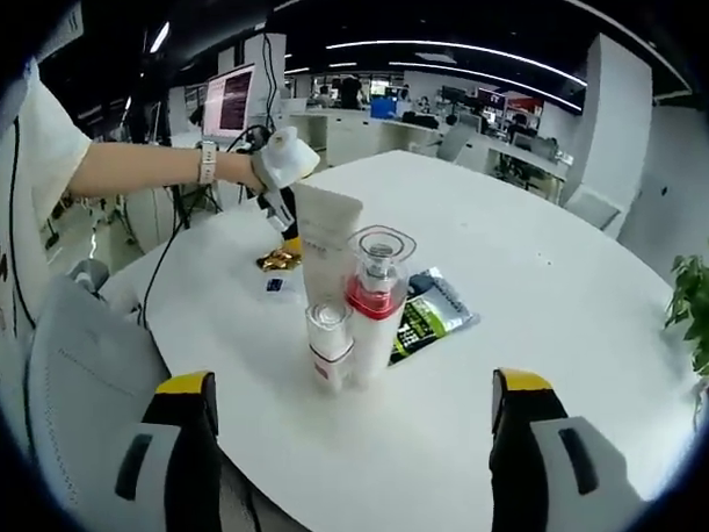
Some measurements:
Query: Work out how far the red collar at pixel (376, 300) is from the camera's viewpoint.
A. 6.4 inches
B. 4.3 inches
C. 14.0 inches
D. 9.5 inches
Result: A. 6.4 inches
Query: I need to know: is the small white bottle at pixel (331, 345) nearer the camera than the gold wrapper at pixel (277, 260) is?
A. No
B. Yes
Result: B. Yes
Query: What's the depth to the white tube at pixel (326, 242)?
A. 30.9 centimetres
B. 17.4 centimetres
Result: B. 17.4 centimetres
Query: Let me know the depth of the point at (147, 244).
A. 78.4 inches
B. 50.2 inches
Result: B. 50.2 inches
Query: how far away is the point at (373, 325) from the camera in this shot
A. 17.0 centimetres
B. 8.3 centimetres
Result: A. 17.0 centimetres
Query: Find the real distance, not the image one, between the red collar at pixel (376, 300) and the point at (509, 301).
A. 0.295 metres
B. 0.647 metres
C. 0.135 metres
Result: A. 0.295 metres
